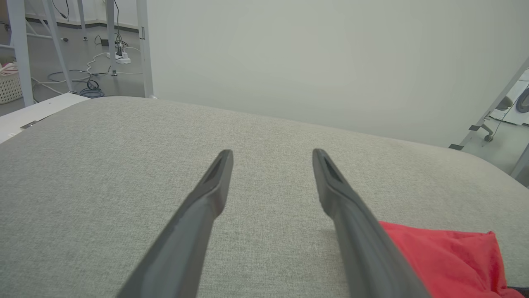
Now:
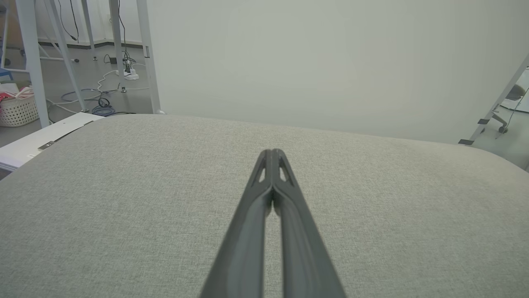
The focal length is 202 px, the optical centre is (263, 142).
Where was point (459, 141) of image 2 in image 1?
[450, 146]
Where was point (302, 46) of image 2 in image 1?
[304, 39]
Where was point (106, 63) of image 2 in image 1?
[97, 45]
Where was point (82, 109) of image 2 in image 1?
[70, 90]
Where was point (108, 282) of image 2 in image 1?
[94, 271]
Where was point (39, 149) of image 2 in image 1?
[22, 128]
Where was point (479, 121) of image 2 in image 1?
[470, 128]
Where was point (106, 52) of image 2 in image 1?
[97, 33]
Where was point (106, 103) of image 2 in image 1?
[95, 86]
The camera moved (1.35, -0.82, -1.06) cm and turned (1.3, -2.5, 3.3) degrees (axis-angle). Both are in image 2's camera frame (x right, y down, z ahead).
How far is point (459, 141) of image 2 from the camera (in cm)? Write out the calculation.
In image 1: (450, 146)
Lens distortion: too large to triangulate
Depth by eye ≈ 75.4 cm
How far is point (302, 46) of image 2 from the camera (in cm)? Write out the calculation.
In image 1: (304, 39)
Lens distortion: small
Corrected for the turn = (304, 39) rotated by (-1.3, 2.5, -3.3) degrees = (307, 41)
Shift in x = 307 − 302 = 5 px, too small to triangulate
Depth by eye ≈ 59.3 cm
